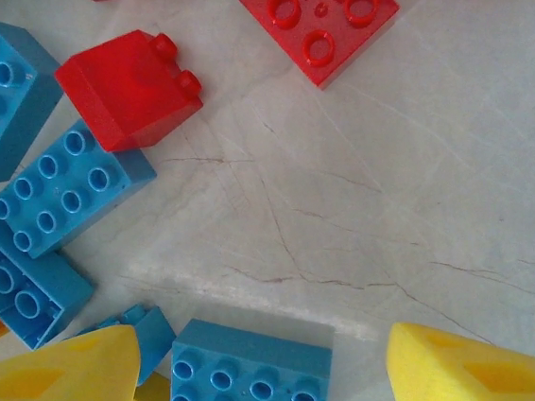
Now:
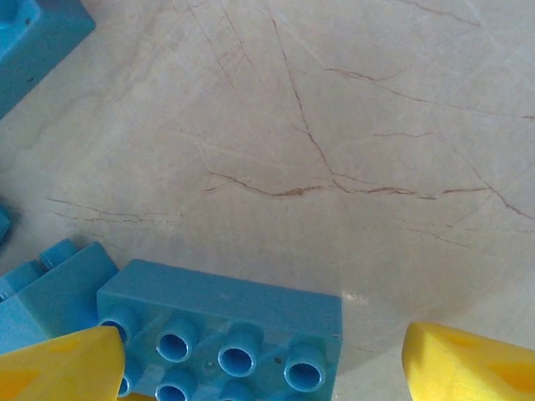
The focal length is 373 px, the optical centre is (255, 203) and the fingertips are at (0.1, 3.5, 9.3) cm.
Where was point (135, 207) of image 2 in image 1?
[175, 284]
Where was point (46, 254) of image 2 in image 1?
[127, 314]
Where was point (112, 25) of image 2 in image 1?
[167, 176]
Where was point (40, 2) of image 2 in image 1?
[130, 176]
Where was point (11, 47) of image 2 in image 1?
[112, 199]
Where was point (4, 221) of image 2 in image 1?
[89, 288]
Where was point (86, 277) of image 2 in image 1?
[153, 330]
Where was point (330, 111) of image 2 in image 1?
[297, 233]
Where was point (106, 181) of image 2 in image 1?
[157, 266]
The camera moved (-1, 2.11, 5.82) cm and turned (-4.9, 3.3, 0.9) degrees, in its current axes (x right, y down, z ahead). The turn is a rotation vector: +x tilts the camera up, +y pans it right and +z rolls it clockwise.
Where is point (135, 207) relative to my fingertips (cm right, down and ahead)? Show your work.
Same point in image 1: (175, 284)
Lens distortion: small
With the camera's turn undone = (175, 284) rotated by (4.9, -3.3, -0.9) degrees = (155, 253)
Disparity in y = 253 - 207 = 46 px
Pixels from centre = 253 - 203 = 50 px
Depth = (focal length * move down - pixels from centre * move ahead) / disparity = (373 * 2.11 - 50 * 5.82) / 46 = (787.03 - 291) / 46 = 496.03 / 46 = 10.8 cm
Right of the camera = (x - centre x) * depth / focal length = (135 - 255) * 10.8 / 373 = -3.5 cm
Down from the camera = (y - centre y) * depth / focal length = (207 - 203) * 10.8 / 373 = 0.1 cm
From the fingertips = (right, down, depth) - fingertips = (-3.5, 0.1, 10.8) - (0.1, 3.5, 9.3) = (-3.6, -3.4, 1.5) cm
Between the fingers? no
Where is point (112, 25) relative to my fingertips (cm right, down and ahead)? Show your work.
Same point in image 1: (167, 176)
Lens distortion: small
With the camera's turn undone = (167, 176) rotated by (4.9, -3.3, -0.9) degrees = (142, 145)
Disparity in y = 145 - 25 = 120 px
Pixels from centre = 145 - 203 = -58 px
Depth = (focal length * move down - pixels from centre * move ahead) / disparity = (373 * 2.11 - (-58) * 5.82) / 120 = (787.03 - (-337.56)) / 120 = 1124.59 / 120 = 9.4 cm
Right of the camera = (x - centre x) * depth / focal length = (112 - 255) * 9.4 / 373 = -3.6 cm
Down from the camera = (y - centre y) * depth / focal length = (25 - 203) * 9.4 / 373 = -4.5 cm
From the fingertips = (right, down, depth) - fingertips = (-3.6, -4.5, 9.4) - (0.1, 3.5, 9.3) = (-3.7, -8.0, 0.1) cm
Between the fingers? no
